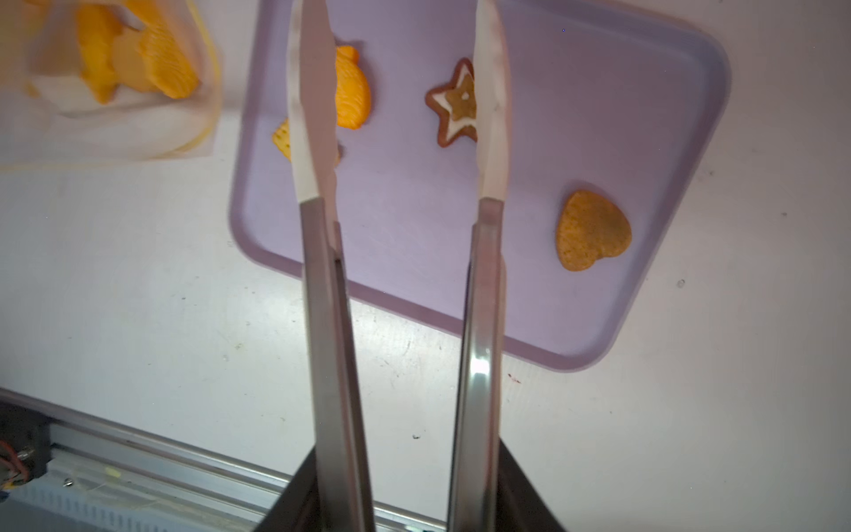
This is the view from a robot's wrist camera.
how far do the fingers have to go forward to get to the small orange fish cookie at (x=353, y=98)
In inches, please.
6.8
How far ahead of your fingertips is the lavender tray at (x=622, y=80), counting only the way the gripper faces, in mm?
175
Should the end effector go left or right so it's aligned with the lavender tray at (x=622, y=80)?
right
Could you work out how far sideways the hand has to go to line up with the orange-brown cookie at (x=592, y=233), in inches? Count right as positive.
5.0
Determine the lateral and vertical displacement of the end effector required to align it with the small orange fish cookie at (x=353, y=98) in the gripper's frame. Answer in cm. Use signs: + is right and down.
-4.4, -9.2
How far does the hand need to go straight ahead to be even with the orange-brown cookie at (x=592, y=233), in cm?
13.9
